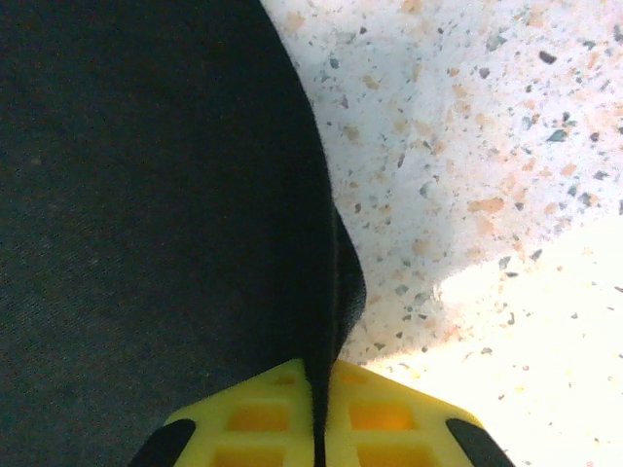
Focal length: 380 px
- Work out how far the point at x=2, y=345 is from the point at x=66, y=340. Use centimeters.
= 1.9
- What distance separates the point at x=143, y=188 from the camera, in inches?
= 3.5
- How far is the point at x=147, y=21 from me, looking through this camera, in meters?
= 0.076
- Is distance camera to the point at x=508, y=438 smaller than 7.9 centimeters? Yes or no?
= no
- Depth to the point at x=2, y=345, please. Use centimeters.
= 10.4
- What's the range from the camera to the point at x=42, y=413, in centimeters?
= 11.0
